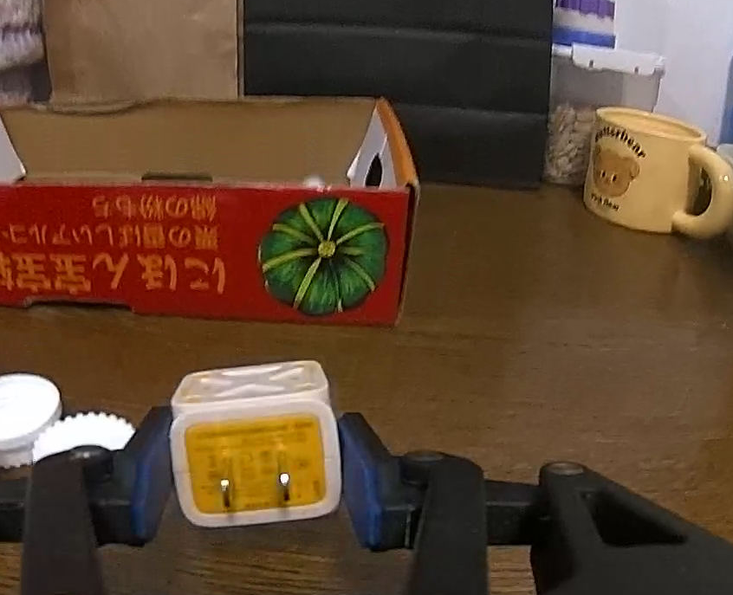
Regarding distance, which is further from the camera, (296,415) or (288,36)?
(288,36)

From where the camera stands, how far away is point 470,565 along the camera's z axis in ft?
0.23

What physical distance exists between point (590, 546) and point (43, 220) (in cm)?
28.3

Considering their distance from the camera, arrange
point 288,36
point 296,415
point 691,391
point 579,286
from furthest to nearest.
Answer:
point 288,36
point 579,286
point 691,391
point 296,415

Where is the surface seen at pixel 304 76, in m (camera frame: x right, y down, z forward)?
(-0.047, -0.180, 0.505)

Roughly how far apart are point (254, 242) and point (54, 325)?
0.11 meters

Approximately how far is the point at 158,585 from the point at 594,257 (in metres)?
0.34

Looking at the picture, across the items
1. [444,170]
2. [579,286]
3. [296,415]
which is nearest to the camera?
[296,415]

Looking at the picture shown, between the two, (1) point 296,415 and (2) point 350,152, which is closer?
(1) point 296,415

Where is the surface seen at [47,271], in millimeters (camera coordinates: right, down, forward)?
(-158, -12, 293)

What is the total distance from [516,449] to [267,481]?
0.14 metres

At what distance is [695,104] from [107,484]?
0.70 meters

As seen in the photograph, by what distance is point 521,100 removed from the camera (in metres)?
0.51

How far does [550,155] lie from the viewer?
541 mm

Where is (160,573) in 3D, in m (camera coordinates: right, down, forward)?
(-0.059, 0.084, 0.175)

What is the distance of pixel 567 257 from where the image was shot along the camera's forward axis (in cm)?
41.1

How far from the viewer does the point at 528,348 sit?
30.7cm

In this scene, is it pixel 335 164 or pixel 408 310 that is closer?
pixel 408 310

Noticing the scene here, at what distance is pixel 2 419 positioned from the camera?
0.20 metres

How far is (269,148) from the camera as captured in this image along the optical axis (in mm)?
496

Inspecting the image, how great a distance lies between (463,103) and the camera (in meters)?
0.51

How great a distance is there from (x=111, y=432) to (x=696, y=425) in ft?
0.78

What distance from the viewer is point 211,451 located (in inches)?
5.09
